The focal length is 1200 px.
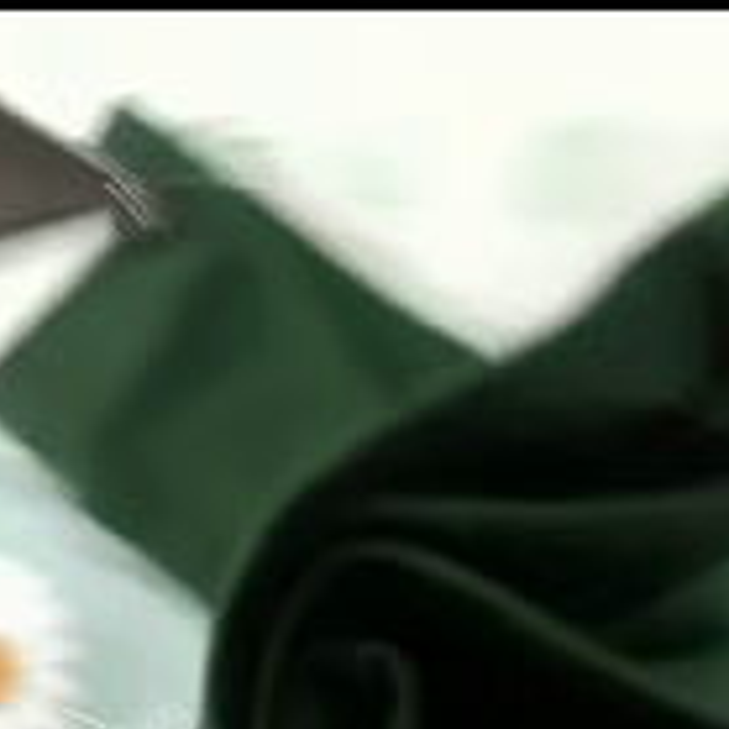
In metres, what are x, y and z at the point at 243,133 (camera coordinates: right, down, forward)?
(-0.055, -0.104, 0.557)

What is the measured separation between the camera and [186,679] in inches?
20.72

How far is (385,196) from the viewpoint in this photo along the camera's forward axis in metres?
0.511

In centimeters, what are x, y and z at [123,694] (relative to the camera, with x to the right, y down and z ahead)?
(-11.3, 15.5, 54.4)

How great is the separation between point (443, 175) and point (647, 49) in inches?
3.41

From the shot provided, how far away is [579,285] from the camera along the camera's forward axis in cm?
46.0

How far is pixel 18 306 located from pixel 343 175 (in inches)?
8.17

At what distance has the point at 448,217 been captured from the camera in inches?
19.43

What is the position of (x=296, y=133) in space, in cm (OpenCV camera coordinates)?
(-3.0, -10.0, 54.1)

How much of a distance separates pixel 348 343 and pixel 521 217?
0.264 ft

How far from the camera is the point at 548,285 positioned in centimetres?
46.7

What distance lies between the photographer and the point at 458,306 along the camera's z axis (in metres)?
0.483

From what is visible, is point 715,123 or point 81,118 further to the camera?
point 81,118

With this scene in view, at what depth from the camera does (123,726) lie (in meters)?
0.541

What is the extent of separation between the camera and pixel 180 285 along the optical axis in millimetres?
493

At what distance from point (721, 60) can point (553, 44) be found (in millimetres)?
64

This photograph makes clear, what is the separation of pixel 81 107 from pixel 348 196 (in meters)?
0.176

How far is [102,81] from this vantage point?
0.611m
